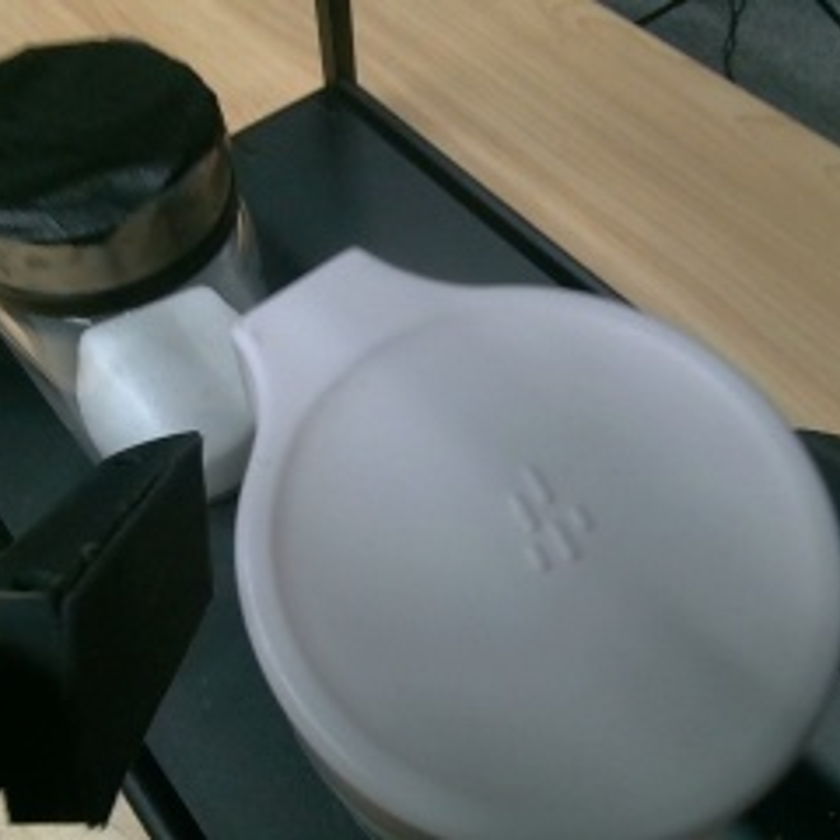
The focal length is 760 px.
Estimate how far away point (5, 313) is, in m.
0.144
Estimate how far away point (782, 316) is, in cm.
27.0
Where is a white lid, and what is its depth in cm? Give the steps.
Pixel: (540, 551)
Edges: (239, 544), (838, 544)
Apparent size = 838 - 239 = 599 px
True size ~ 5.8 cm
Distance from the camera = focal length * true size / apparent size = 760 * 5.8 / 599 = 7.4 cm
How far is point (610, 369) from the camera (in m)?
0.084
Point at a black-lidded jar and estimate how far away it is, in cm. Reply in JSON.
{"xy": [61, 162], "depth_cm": 13.1}
